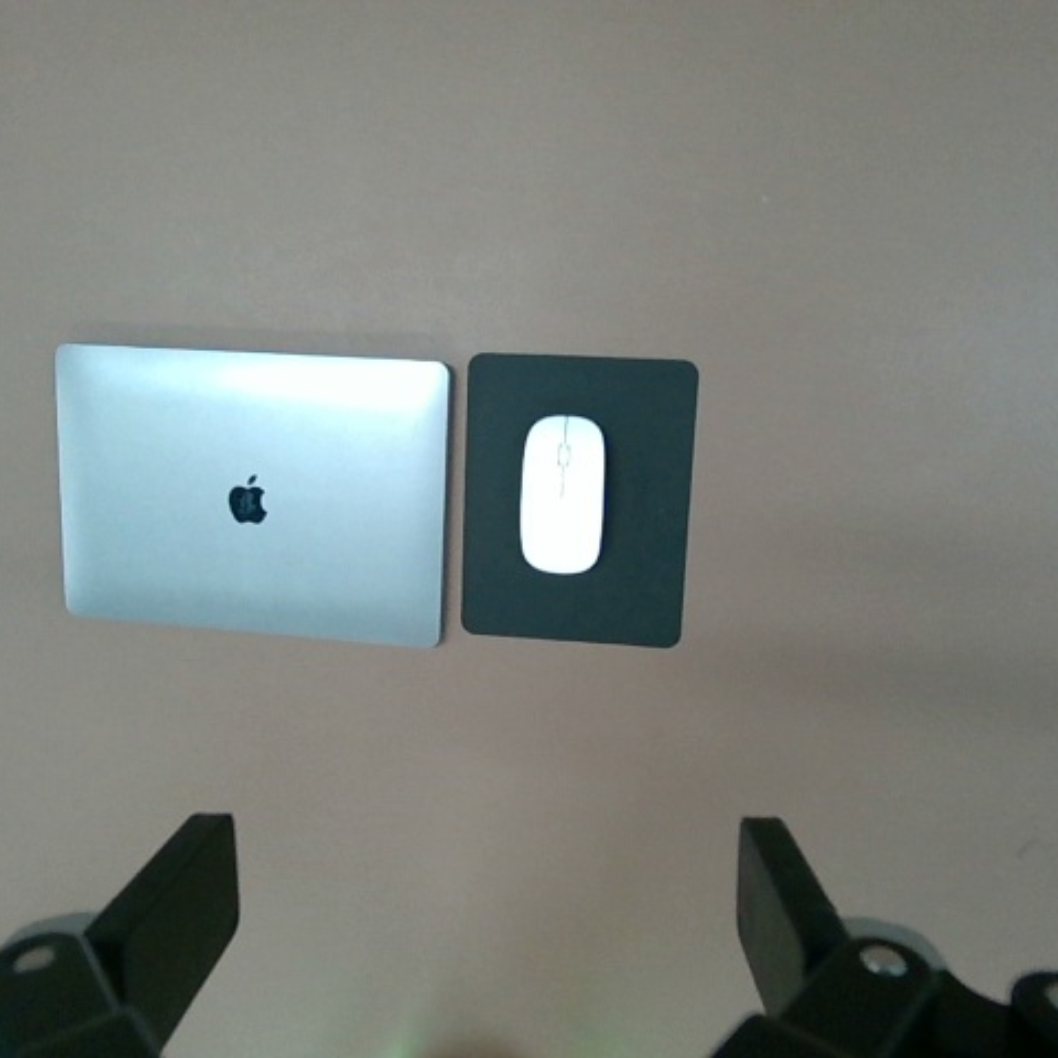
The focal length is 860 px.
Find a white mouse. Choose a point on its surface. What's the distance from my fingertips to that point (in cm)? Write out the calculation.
Where the fingertips would meet: at (486, 861), depth: about 16.4 cm
White mouse: at (565, 450), depth: about 61.1 cm
Forward = object depth - fingertip depth = 61.1 - 16.4 = 44.7 cm
Right of the fingertips: about 2.8 cm
Down from the fingertips: about -12.5 cm
Distance = sqrt(forward^2 + right^2 + down^2) = sqrt(44.7^2 + 2.8^2 + (-12.5)^2) = 46.5 cm
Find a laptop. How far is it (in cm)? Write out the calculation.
Pixel: (247, 490)
Opposite edges: (242, 628), (255, 353)
Size in pixels = sqrt((255 - 242)^2 + (628 - 353)^2) = 275 px
Actual size: about 20.9 cm
Depth = focal length * actual size / size in pixels = 860 * 20.9 / 275 = 65.4 cm
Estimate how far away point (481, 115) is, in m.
0.587
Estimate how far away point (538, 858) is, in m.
0.670
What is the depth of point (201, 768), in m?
0.688
